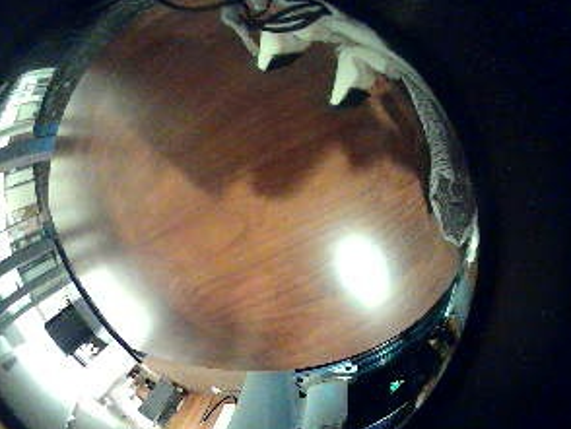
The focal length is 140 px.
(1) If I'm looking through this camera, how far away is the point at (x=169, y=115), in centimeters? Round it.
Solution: 7 centimeters
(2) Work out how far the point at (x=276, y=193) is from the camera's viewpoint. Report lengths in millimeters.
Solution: 89 millimeters
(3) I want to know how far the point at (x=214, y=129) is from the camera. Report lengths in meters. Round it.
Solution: 0.08 meters
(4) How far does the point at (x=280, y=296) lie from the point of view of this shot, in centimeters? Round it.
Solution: 10 centimeters
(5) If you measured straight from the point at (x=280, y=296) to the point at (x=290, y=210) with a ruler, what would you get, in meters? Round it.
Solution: 0.06 meters
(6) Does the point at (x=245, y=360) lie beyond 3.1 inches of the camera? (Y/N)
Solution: Y
